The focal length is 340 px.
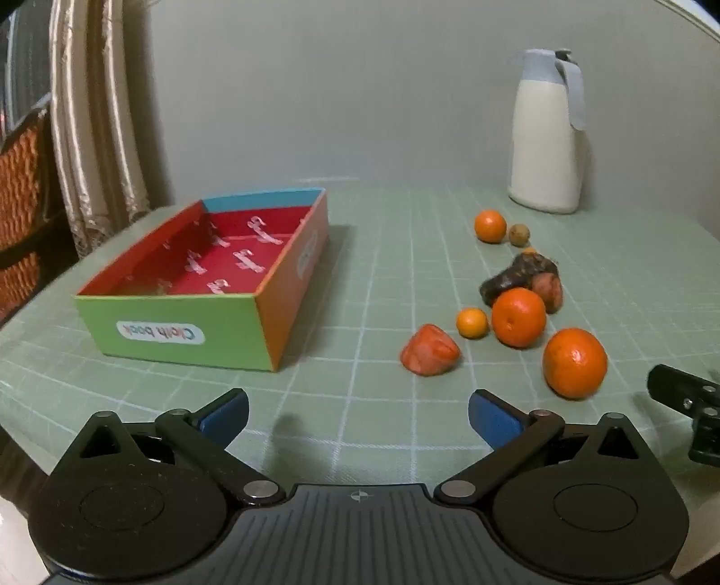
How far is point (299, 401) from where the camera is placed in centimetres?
19.3

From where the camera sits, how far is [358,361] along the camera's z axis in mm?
222

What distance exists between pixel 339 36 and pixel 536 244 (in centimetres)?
50.3

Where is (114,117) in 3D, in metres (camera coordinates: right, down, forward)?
(-0.546, -0.428, 0.506)

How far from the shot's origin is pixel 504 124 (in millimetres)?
517

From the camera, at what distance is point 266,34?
18.67 inches

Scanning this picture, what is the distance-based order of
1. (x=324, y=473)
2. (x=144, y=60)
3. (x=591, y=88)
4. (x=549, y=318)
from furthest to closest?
(x=144, y=60), (x=591, y=88), (x=549, y=318), (x=324, y=473)

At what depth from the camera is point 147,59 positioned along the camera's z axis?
0.498m

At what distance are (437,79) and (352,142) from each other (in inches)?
8.04

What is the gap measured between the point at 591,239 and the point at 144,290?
0.553 metres

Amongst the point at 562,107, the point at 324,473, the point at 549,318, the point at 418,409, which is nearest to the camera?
the point at 324,473

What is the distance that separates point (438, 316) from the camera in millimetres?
259

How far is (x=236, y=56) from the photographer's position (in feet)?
1.652

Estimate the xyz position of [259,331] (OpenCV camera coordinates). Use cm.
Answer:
(-5.8, 1.3, 19.1)

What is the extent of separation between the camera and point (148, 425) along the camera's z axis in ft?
0.278

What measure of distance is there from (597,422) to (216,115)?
775 millimetres

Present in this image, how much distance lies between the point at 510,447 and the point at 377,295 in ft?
0.724

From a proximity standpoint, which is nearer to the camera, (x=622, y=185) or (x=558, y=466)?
(x=558, y=466)

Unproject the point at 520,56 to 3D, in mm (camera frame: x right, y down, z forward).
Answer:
(294, -465, 434)

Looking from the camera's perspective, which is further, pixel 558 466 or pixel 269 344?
pixel 269 344

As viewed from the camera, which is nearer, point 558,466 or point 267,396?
point 558,466

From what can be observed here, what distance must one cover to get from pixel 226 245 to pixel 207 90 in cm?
44.1

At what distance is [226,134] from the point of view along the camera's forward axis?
0.600 m
